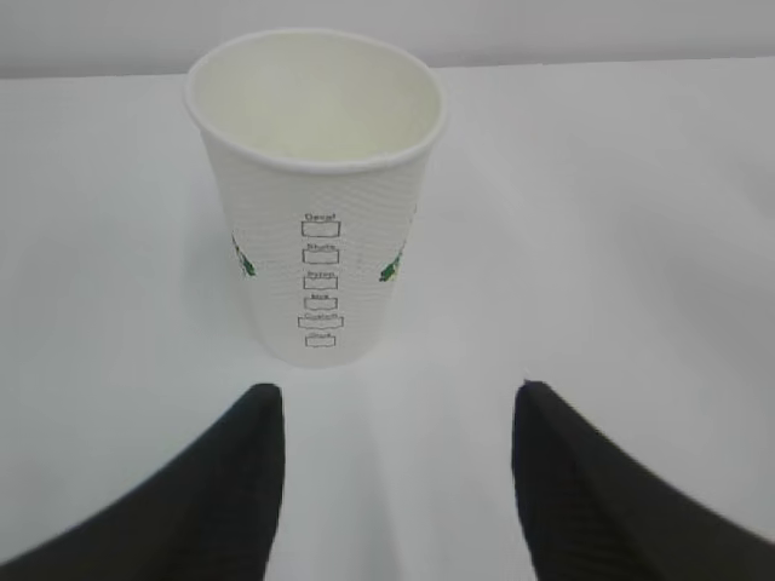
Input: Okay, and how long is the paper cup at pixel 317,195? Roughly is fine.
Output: ~12 cm
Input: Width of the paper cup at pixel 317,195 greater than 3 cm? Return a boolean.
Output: True
